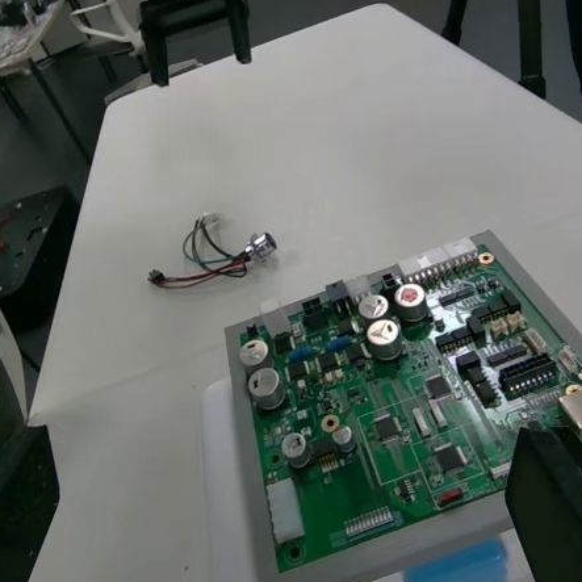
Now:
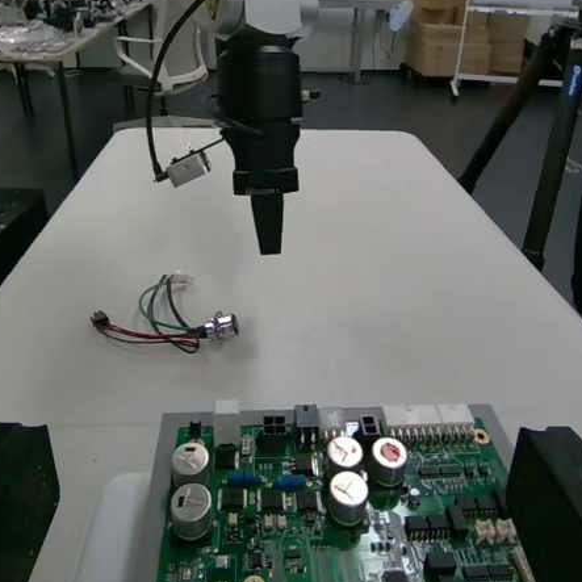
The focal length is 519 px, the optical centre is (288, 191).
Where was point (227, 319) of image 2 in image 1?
[262, 238]
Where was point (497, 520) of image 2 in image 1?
[507, 316]
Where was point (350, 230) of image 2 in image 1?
[348, 120]
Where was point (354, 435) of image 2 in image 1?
[379, 292]
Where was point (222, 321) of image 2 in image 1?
[258, 241]
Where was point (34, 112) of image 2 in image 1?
[27, 115]
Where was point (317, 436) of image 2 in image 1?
[350, 303]
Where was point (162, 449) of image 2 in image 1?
[232, 355]
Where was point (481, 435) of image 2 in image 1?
[486, 257]
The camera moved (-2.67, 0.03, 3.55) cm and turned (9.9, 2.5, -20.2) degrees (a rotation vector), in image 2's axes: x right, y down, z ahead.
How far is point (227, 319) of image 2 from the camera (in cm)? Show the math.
Same point in image 1: (262, 238)
Lens distortion: small
Without the rotation = (262, 238) rotated by (-9.9, -2.5, 20.2) degrees = (207, 313)
Parallax in x = 207 - 227 = -20 px
Pixels from centre = 207 - 288 = -81 px
Depth = (focal length × move right - pixels from centre × move ahead) / parallax = (519 × (-2.67) - (-81) × 3.55) / (-20) = (-1385.73 - (-287.55)) / (-20) = -1098.18 / (-20) = 54.9 cm
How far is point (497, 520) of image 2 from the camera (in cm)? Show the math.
Same point in image 1: (507, 316)
Lens distortion: small
Without the rotation = (507, 316) rotated by (-9.9, -2.5, 20.2) degrees = (420, 481)
Parallax in x = 420 - 497 = -77 px
Pixels from centre = 420 - 288 = 132 px
Depth = (focal length × move right - pixels from centre × move ahead) / parallax = (519 × (-2.67) - 132 × 3.55) / (-77) = (-1385.73 - 468.6) / (-77) = -1854.33 / (-77) = 24.1 cm
